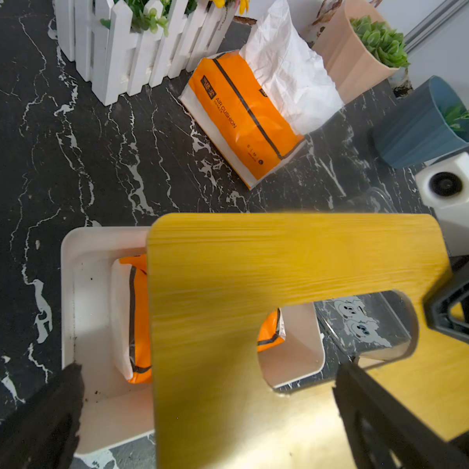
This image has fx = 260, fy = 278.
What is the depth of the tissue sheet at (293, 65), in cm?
31.7
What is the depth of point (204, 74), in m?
0.321
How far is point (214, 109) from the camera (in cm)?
33.3
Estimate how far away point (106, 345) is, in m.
0.248
